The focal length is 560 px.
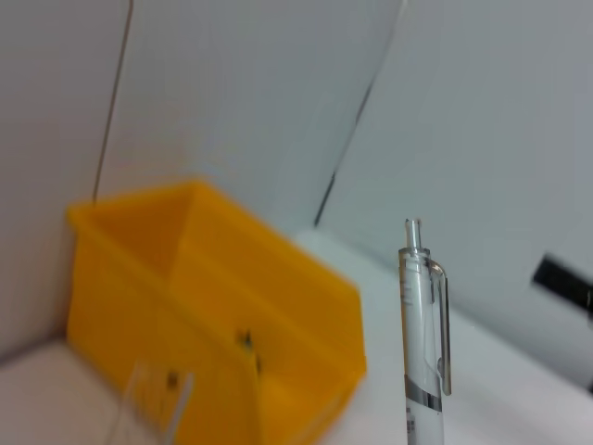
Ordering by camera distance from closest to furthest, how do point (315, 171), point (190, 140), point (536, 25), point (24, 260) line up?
point (24, 260), point (190, 140), point (536, 25), point (315, 171)

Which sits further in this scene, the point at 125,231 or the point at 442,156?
the point at 442,156

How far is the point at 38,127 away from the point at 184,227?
0.187m

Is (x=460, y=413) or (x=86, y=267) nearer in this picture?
(x=86, y=267)

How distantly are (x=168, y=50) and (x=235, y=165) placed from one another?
0.574 feet

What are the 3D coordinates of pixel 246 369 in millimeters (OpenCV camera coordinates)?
(-27, 89, 347)

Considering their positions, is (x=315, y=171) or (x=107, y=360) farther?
(x=315, y=171)

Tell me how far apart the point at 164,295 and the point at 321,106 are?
13.76 inches

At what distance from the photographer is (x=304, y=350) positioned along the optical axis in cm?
47.3

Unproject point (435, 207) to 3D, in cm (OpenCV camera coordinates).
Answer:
(18.6, -2.2, 72.1)

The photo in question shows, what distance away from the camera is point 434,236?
732 millimetres

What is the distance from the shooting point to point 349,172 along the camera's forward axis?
0.771 metres

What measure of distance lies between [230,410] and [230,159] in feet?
0.864

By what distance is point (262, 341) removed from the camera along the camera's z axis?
49.6 cm

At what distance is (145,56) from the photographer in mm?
393

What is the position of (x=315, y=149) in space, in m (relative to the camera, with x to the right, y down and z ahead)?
(0.031, -0.093, 0.695)

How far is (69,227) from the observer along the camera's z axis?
16.50 inches

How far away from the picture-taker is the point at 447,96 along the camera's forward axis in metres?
0.678

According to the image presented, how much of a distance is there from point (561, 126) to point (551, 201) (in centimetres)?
8.5

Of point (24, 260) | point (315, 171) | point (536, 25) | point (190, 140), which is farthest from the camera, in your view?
point (315, 171)

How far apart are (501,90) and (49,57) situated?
49.7cm

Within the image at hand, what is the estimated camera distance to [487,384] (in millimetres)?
612

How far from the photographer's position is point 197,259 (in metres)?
0.521
